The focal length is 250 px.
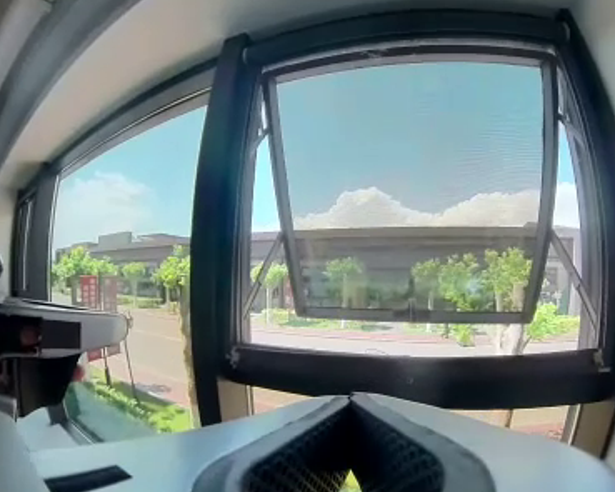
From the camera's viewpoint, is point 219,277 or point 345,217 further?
point 345,217

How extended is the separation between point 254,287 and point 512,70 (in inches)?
35.94

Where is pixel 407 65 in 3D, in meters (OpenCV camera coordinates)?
(0.248, -0.496, 0.579)

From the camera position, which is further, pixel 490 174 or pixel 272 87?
pixel 272 87

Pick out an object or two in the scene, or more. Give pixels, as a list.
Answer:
- window (417, 217)

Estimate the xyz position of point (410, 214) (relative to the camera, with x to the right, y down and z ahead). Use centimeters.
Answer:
(28.5, -9.3, 66.5)

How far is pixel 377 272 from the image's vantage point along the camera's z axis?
74.4cm

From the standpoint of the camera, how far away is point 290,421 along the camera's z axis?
8.2cm

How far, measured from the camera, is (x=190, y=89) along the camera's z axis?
2.635 feet

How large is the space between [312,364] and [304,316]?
39.3 centimetres

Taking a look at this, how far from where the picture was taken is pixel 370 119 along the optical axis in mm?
652

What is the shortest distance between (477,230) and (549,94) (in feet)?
1.40

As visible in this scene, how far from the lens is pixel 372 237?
726mm

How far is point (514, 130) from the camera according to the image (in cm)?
50.6

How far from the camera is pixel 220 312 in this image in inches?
22.04

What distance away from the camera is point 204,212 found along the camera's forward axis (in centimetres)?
58.7

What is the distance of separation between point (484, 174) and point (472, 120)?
0.482ft

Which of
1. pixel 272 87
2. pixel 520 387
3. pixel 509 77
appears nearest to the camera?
pixel 520 387
